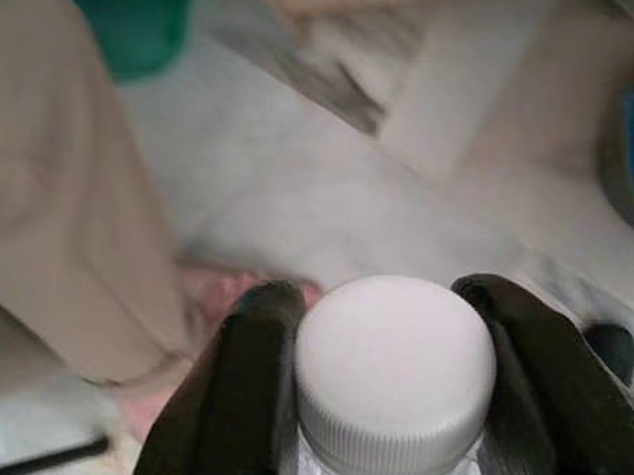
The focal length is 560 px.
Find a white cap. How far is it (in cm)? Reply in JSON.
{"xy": [394, 355], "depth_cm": 7.8}
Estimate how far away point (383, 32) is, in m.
0.732
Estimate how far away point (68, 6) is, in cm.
28.5
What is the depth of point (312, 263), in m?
0.719
